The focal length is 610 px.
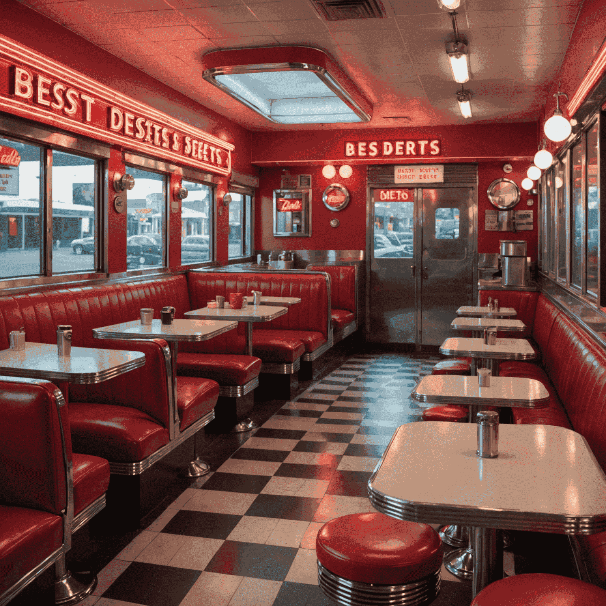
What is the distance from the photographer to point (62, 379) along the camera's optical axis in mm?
2779

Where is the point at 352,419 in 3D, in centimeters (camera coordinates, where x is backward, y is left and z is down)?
(-532, -43, 102)

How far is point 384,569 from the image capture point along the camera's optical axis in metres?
1.90

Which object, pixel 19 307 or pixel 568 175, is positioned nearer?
pixel 19 307

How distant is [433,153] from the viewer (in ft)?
28.1

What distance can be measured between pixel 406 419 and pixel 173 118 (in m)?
3.94

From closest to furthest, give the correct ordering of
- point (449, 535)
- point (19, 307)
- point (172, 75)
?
1. point (449, 535)
2. point (19, 307)
3. point (172, 75)

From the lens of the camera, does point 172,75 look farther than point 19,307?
Yes

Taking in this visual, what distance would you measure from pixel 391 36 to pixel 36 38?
2.75 metres

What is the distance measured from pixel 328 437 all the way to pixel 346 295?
398 cm

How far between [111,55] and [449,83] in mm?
3377

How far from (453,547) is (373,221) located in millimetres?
6652

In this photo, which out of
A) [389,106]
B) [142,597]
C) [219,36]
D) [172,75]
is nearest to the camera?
[142,597]

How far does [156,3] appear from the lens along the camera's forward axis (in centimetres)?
437

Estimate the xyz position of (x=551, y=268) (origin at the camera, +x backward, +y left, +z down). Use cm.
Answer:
(-661, -270, -38)

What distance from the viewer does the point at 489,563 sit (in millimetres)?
1927

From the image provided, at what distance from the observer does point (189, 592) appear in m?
2.61

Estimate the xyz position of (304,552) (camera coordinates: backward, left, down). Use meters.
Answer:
(-2.96, -0.01, 1.21)

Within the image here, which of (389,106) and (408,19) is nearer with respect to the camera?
(408,19)

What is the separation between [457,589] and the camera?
2625mm

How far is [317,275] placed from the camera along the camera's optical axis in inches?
267

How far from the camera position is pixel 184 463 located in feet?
13.0

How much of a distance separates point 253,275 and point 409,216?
128 inches
